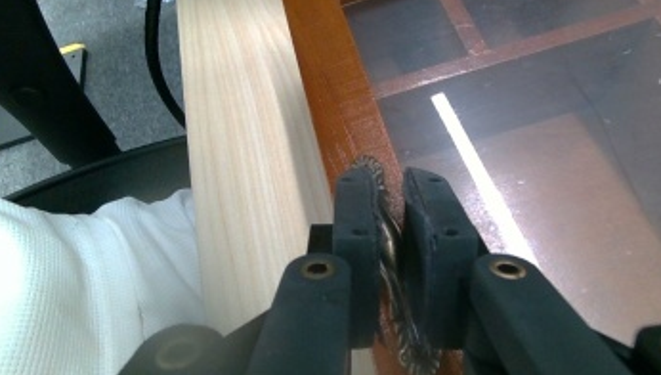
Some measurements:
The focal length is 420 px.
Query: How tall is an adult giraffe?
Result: An adult giraffe is usually about 4.3 to 5.5 metres tall.
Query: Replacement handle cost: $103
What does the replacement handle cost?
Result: $103
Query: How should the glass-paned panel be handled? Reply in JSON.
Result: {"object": "glass-paned panel", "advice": "Move it slowly and avoid pressing or knocking the glass."}
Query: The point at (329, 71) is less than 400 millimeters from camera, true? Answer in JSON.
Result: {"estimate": true}
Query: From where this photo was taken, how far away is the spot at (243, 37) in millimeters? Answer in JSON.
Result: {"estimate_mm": 253}
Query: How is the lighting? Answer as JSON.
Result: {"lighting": "bright", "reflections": "a bright white streak on the glass", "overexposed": "the white fabric at the left is partly washed out"}
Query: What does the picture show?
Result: A dark two-fingered gripper is closed around an ornate metal handle on a reddish-brown wooden frame with glass panes, beside a pale wooden strip and some white fabric.
